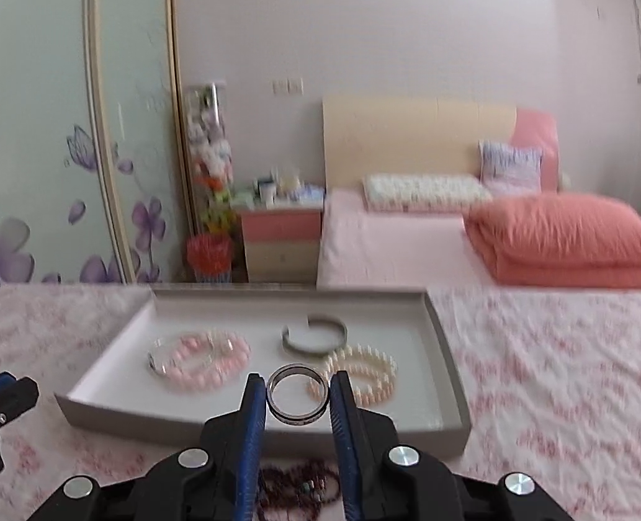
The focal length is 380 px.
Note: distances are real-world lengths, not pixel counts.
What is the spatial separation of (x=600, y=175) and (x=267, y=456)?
2880mm

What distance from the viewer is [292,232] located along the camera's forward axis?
205.5cm

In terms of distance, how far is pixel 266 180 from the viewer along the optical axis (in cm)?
220.0

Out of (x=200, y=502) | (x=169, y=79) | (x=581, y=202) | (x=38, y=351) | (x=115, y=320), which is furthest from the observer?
(x=169, y=79)

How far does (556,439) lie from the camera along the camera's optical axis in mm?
235

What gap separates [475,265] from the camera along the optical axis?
1288 millimetres

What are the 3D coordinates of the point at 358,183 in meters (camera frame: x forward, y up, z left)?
(2.207, 0.453, -0.223)

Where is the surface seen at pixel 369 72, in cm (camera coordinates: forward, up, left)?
(205.3, 110.7, -29.8)

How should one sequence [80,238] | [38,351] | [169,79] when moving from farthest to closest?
[169,79]
[80,238]
[38,351]

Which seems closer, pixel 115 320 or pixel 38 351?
pixel 38 351

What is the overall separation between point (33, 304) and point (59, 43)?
121.5cm

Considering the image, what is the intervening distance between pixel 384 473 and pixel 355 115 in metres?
2.212

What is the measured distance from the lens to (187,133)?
6.808 feet

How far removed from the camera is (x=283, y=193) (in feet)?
7.061

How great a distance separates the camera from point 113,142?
1.494 metres

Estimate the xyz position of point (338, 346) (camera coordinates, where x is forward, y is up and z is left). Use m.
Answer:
(0.360, -0.082, -0.018)

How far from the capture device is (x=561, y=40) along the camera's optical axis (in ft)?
6.027

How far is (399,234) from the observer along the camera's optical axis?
5.131 feet

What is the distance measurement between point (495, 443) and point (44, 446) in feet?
1.199

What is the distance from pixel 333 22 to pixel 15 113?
69.27 inches

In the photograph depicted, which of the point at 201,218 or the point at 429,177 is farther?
the point at 201,218

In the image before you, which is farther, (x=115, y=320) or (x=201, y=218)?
(x=201, y=218)

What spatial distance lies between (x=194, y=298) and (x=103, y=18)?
5.381ft
